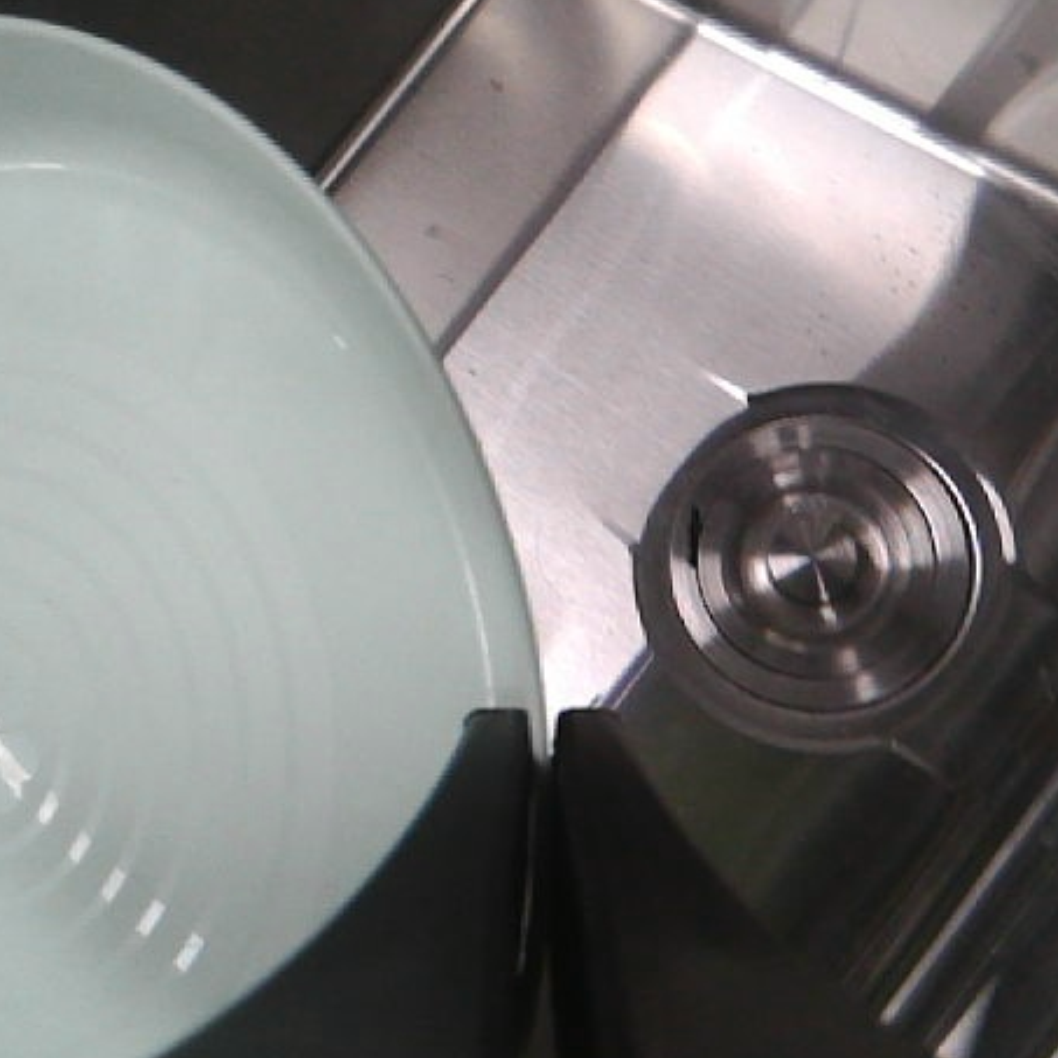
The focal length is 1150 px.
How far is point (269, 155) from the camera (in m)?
0.128
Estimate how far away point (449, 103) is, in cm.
54.4
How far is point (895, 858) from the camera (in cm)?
40.4
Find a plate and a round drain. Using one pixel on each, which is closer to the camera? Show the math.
Plate: pixel (164, 606), depth ≈ 15.1 cm
Round drain: pixel (818, 552), depth ≈ 44.4 cm
Comparison: 15.1 < 44.4
Answer: plate
